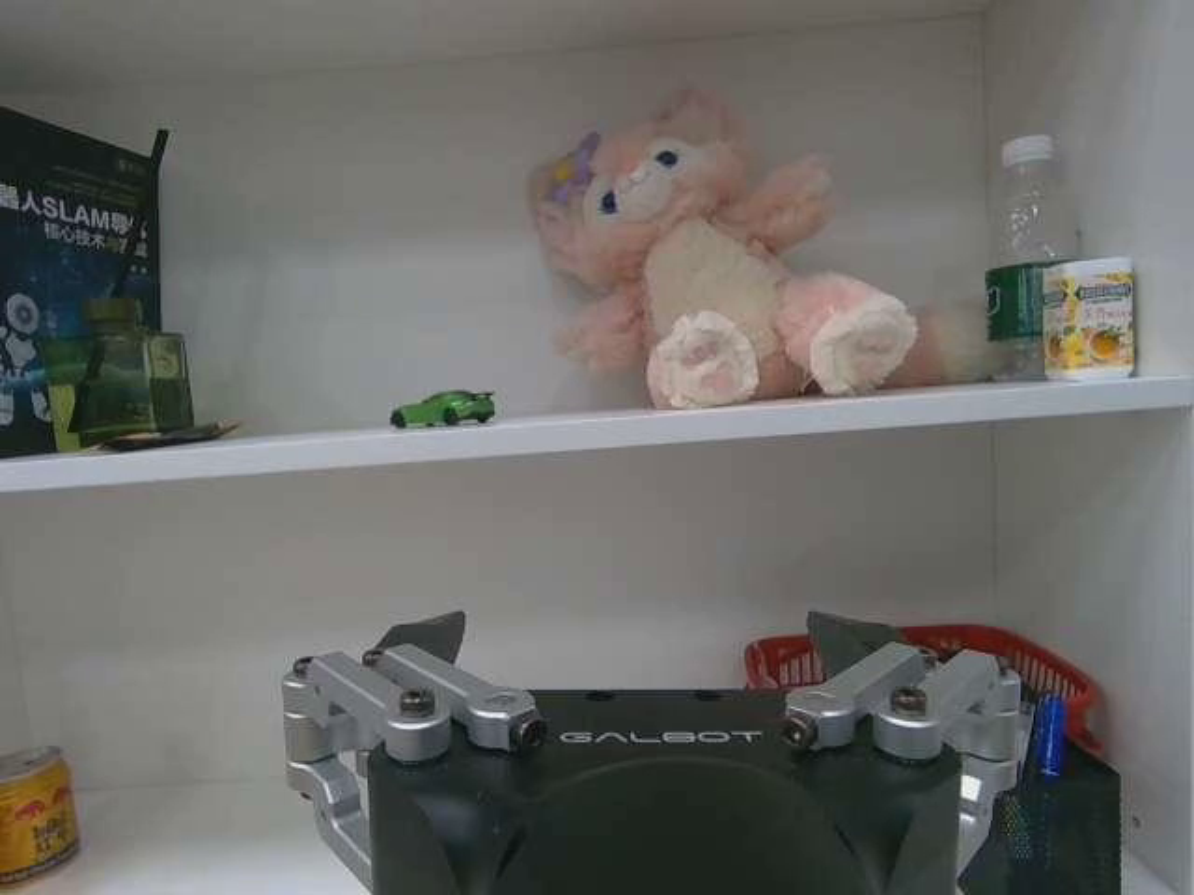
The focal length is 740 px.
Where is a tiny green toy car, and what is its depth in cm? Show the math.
Pixel: (443, 409)
Edges: (391, 413), (495, 404)
Size in the image = √((495 - 391)² + (413 - 404)²) = 104 px
Actual size ≈ 7.9 cm
Distance from the camera = focal length · actual size / size in the image = 740 · 7.9 / 104 = 56.2 cm
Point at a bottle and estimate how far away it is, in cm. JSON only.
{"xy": [1027, 245], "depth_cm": 53.4}
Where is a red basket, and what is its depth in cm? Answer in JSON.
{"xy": [963, 636], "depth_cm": 68.6}
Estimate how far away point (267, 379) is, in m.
0.691
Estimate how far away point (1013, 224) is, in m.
0.539
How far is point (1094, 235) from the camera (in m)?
0.521
